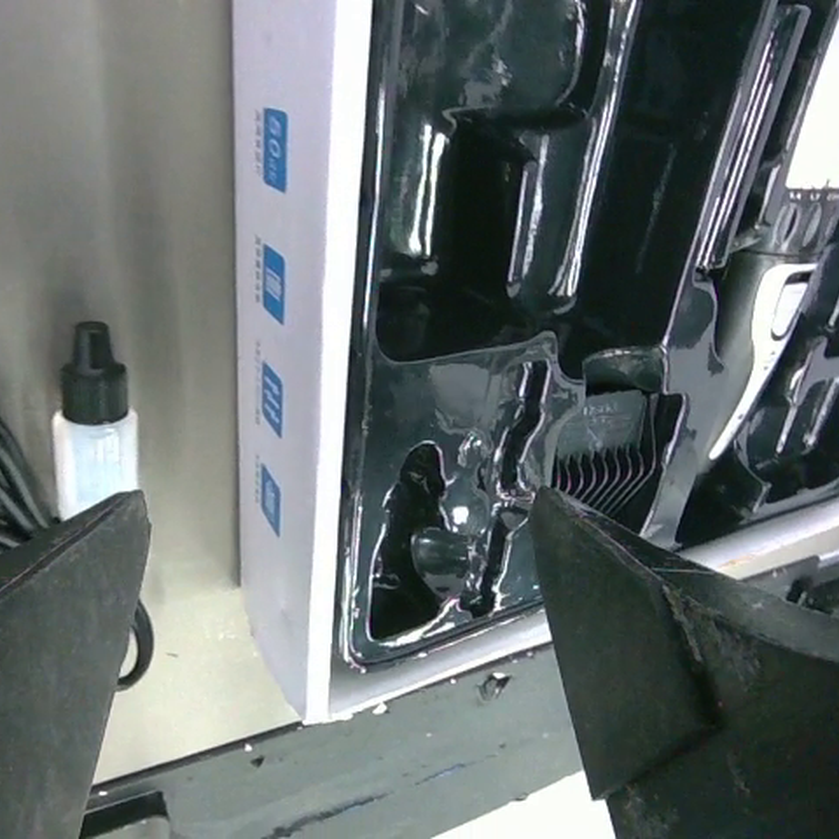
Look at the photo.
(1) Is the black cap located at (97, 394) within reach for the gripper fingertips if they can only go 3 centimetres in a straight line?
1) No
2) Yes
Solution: 1)
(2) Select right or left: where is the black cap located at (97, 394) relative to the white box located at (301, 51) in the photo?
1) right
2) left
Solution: 2)
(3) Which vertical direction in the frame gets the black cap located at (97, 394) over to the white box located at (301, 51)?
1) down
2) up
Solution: 2)
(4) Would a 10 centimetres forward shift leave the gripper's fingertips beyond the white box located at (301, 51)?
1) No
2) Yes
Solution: 2)
